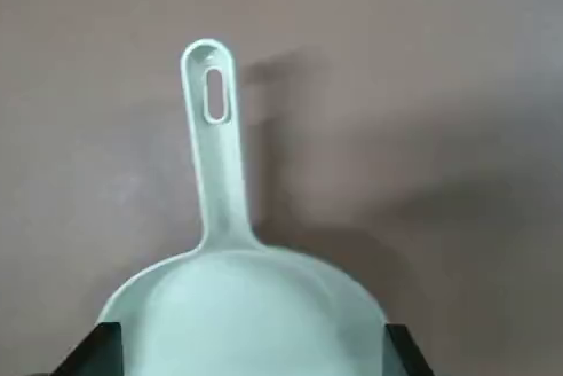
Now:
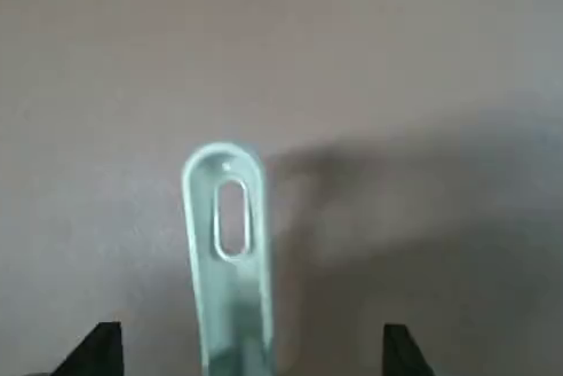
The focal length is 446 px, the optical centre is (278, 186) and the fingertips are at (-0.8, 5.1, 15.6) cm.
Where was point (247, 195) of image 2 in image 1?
[224, 78]
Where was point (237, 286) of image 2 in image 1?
[219, 143]
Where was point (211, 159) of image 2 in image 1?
[200, 51]
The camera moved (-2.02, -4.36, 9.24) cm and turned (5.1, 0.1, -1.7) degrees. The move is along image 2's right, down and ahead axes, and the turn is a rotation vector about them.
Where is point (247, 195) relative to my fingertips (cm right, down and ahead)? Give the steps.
Match in image 1: (224, 78)
Lens distortion: small
Corrected for the turn = (224, 78) rotated by (-5.1, -0.1, 1.7) degrees = (227, 118)
Parallax in y = 118 − 195 = -77 px
Pixels from centre = 118 − 186 = -68 px
Depth = (focal length × move down − pixels from centre × move ahead) / parallax = (446 × (-4.36) − (-68) × 9.24) / (-77) = (-1944.56 − (-628.32)) / (-77) = -1316.24 / (-77) = 17.1 cm
Right of the camera = (x − centre x) × depth / focal length = (247 − 278) × 17.1 / 446 = -1.2 cm
Down from the camera = (y − centre y) × depth / focal length = (195 − 186) × 17.1 / 446 = 0.3 cm
From the fingertips = (right, down, depth) − fingertips = (-1.2, 0.3, 17.1) − (-0.8, 5.1, 15.6) = (-0.4, -4.8, 1.5) cm
Between the fingers? no
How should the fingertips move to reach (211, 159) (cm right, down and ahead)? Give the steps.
Match in image 1: (200, 51)
Lens distortion: small
Corrected for the turn = (200, 51) rotated by (-5.1, -0.1, 1.7) degrees = (204, 91)
Parallax in y = 91 − 159 = -68 px
Pixels from centre = 91 − 186 = -95 px
Depth = (focal length × move down − pixels from centre × move ahead) / parallax = (446 × (-4.36) − (-95) × 9.24) / (-68) = (-1944.56 − (-877.8)) / (-68) = -1066.76 / (-68) = 15.7 cm
Right of the camera = (x − centre x) × depth / focal length = (211 − 278) × 15.7 / 446 = -2.4 cm
Down from the camera = (y − centre y) × depth / focal length = (159 − 186) × 15.7 / 446 = -1.0 cm
From the fingertips = (right, down, depth) − fingertips = (-2.4, -1.0, 15.7) − (-0.8, 5.1, 15.6) = (-1.6, -6.1, 0.1) cm
Between the fingers? no
